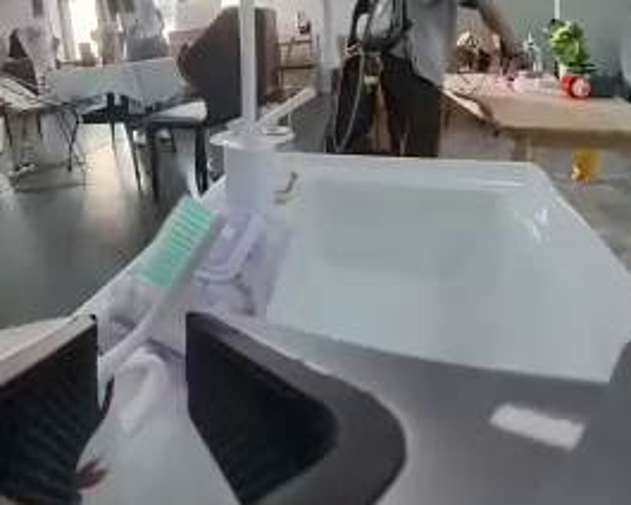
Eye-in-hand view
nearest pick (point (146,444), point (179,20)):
Point (146,444)
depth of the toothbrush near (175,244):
24.3 cm
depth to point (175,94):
191.7 cm
